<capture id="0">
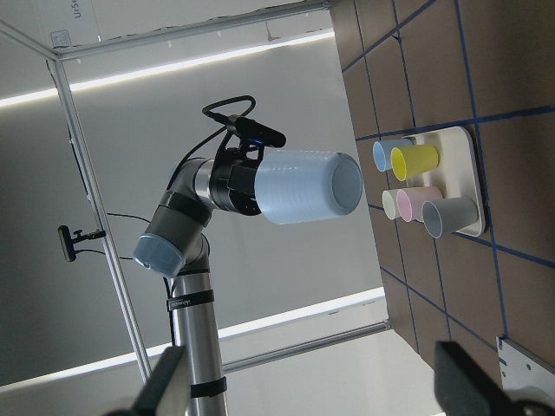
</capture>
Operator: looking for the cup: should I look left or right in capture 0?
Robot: right
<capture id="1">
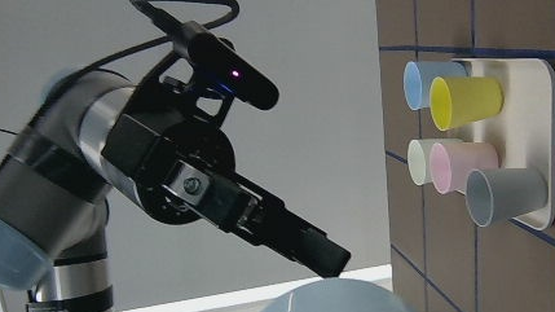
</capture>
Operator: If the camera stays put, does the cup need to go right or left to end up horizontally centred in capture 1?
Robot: left
